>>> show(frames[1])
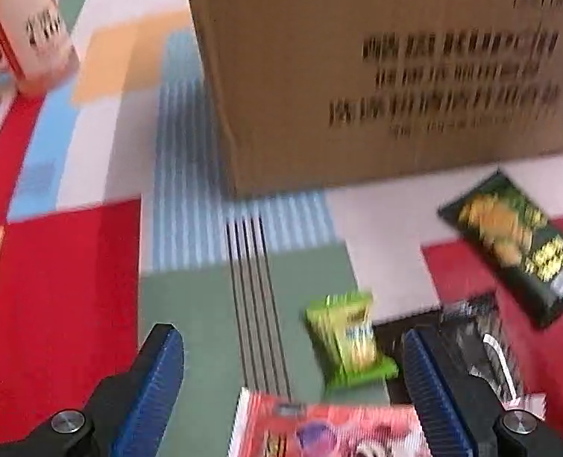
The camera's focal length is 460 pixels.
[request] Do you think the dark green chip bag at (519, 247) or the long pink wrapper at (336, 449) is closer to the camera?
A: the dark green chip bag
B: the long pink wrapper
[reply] B: the long pink wrapper
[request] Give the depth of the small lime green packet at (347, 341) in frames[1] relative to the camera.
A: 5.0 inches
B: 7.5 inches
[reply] B: 7.5 inches
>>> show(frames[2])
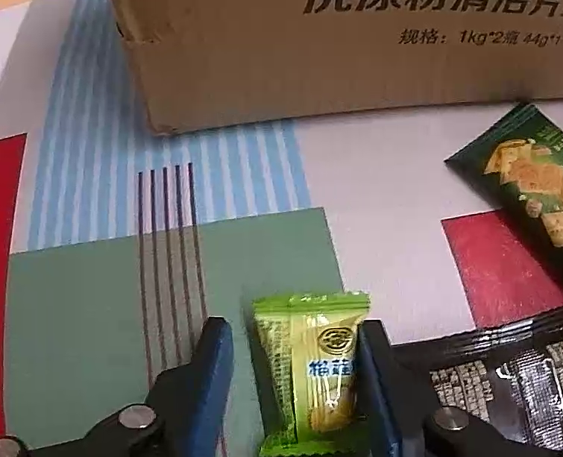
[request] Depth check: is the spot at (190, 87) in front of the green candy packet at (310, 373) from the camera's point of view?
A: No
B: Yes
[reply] A: No
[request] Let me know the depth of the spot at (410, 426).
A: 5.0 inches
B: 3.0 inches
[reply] B: 3.0 inches
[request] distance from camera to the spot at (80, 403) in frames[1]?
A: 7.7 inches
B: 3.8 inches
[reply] A: 7.7 inches
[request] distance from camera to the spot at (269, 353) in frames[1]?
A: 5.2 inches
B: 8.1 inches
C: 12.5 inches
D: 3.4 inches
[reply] B: 8.1 inches
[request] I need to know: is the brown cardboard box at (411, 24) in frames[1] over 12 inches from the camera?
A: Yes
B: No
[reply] B: No
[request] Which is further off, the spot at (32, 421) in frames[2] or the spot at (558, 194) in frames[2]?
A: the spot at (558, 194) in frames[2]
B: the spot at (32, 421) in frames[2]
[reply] A: the spot at (558, 194) in frames[2]
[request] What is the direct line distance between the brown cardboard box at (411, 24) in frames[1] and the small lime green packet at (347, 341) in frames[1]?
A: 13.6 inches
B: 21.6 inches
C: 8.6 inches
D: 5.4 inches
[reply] D: 5.4 inches
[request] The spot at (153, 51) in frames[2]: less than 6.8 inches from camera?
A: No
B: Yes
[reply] B: Yes
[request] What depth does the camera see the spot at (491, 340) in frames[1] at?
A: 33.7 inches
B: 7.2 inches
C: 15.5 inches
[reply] B: 7.2 inches
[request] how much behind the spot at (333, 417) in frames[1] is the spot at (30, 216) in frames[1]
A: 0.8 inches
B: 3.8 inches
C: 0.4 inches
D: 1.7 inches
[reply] B: 3.8 inches
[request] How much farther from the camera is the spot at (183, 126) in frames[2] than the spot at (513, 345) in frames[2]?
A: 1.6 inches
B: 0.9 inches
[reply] A: 1.6 inches
